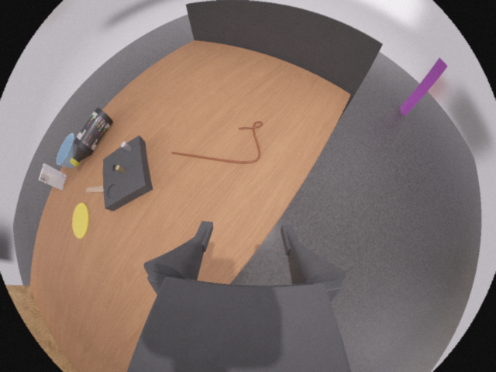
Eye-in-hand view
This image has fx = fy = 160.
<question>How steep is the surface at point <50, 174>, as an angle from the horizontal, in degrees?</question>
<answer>90°</answer>
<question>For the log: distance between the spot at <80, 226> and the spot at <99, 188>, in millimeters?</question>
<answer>112 millimetres</answer>
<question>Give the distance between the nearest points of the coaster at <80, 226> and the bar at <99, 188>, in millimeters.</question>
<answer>27 millimetres</answer>
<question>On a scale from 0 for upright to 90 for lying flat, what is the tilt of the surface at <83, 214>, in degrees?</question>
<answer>89°</answer>
